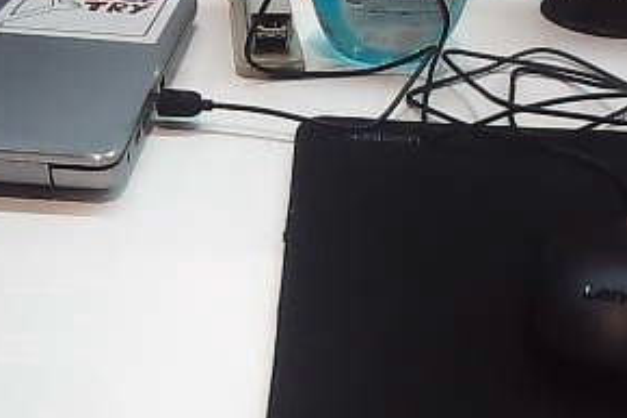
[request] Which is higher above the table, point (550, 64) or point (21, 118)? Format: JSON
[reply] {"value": "point (21, 118)"}
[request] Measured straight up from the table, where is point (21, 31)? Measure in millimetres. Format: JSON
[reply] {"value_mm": 22}
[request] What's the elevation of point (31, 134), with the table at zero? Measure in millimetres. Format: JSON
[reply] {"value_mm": 23}
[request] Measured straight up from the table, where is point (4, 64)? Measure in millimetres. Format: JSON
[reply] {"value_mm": 23}
